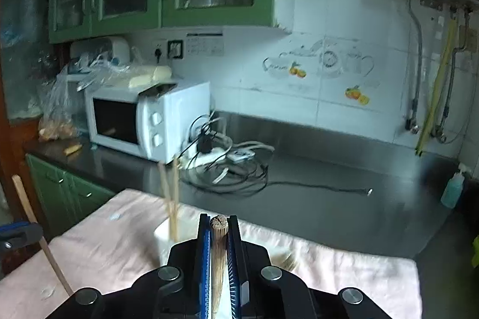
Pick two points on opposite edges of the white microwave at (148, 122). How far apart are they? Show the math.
True span ≈ 25.4 cm
Opposite edges: (146, 87), (151, 160)
Span in the image = √((151 - 146)² + (160 - 87)²) = 73 px
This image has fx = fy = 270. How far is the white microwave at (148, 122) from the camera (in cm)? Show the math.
Depth = focal length × true span / span in the image = 270 × 25.4 / 73 = 93.9 cm
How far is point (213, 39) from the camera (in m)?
1.030
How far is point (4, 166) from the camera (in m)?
0.999
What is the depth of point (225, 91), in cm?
109.9
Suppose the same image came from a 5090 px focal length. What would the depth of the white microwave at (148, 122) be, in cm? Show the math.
Depth = focal length × true span / span in the image = 5090 × 25.4 / 73 = 1771.0 cm
